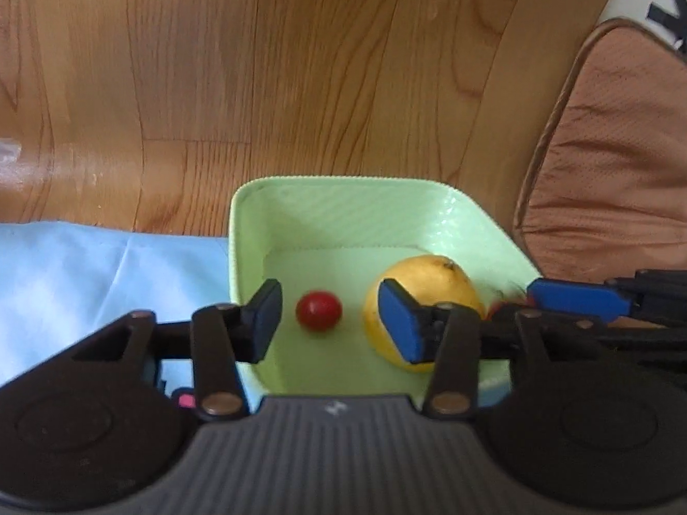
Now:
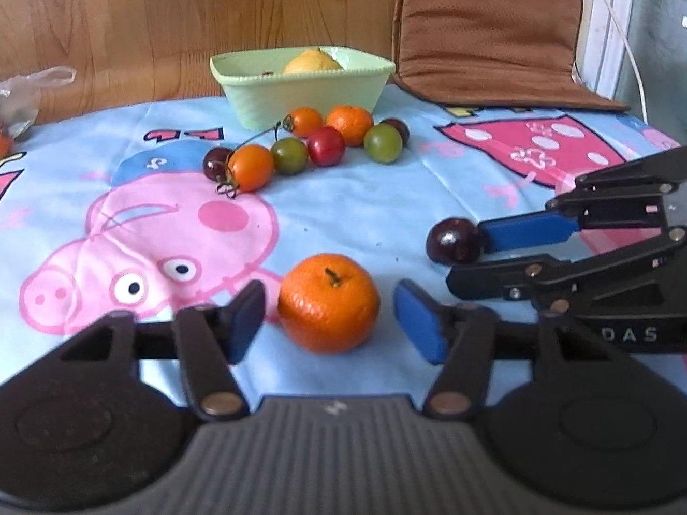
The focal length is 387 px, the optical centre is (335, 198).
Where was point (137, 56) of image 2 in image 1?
[118, 132]
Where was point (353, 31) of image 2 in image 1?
[475, 151]
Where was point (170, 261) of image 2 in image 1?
out of view
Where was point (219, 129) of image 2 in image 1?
hidden
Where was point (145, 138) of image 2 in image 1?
hidden
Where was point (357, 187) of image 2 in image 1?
out of view
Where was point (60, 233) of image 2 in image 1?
out of view
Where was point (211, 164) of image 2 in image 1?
out of view
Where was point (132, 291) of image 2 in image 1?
out of view
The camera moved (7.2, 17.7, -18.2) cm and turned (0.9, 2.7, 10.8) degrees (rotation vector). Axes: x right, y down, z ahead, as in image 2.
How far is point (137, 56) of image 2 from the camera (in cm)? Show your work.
Match in image 1: (118, 132)
Lens distortion: too large to triangulate
Depth ≈ 44.4 cm
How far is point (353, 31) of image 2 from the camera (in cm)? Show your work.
Match in image 1: (475, 151)
Lens distortion: too large to triangulate
Depth ≈ 50.6 cm
